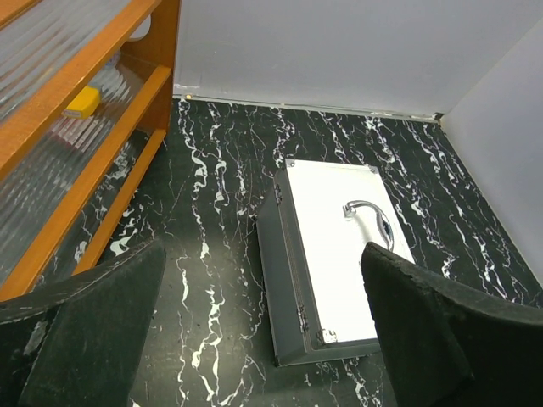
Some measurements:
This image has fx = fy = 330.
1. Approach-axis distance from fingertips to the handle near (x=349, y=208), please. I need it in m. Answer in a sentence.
Measured along the approach axis, the fingertips are short of the handle near (x=349, y=208) by 0.201 meters.
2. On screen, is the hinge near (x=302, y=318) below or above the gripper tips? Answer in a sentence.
The hinge near (x=302, y=318) appears below the gripper tips in the image.
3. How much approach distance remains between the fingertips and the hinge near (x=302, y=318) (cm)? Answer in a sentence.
The hinge near (x=302, y=318) lies ahead of the gripper tips, along the gripper axis, by 6.8 centimeters.
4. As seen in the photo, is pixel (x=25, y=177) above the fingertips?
Yes.
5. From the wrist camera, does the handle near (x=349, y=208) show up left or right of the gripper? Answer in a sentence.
With respect to the fingers, the handle near (x=349, y=208) is located on the right.
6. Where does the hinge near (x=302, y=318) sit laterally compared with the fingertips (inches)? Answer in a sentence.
To be in line with the hinge near (x=302, y=318), the fingertips should slide 1.7 inches to the right.
